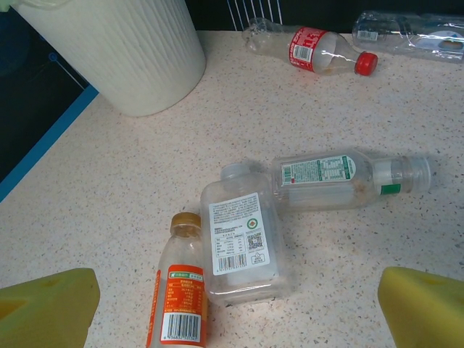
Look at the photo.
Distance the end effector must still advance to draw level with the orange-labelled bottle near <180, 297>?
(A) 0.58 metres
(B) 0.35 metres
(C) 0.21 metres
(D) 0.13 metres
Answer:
D
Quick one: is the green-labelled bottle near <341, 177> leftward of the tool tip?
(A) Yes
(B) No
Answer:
B
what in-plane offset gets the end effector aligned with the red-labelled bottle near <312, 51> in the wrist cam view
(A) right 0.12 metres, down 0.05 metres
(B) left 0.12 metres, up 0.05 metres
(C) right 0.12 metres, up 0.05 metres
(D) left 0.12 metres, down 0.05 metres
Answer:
C
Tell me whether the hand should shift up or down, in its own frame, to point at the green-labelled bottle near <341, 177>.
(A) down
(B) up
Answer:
A
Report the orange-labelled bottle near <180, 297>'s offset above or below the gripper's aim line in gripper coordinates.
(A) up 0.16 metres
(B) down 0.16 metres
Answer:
B
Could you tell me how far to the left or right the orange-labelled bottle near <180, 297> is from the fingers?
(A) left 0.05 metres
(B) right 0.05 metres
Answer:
A
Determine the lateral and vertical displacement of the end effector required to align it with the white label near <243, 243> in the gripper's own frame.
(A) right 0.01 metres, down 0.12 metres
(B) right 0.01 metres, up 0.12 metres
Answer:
A
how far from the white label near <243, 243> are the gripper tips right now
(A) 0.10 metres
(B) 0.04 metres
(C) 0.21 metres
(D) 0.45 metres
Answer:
C
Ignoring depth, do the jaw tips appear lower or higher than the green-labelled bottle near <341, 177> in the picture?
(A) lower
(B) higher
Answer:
A
